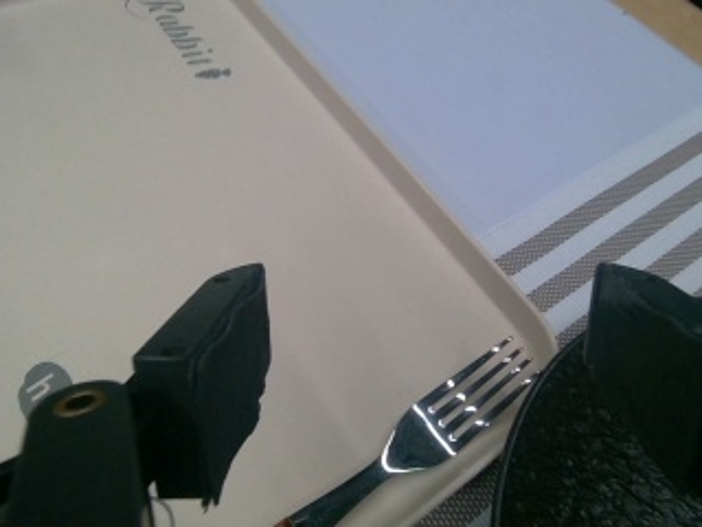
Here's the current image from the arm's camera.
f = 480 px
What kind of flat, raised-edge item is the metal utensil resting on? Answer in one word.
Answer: Tray
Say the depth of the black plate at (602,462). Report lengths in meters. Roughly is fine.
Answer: 0.17 m
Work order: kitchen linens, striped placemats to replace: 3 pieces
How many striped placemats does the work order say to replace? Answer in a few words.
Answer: 3 pieces
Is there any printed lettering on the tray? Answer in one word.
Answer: Yes
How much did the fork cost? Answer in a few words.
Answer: Can't tell from the photo.
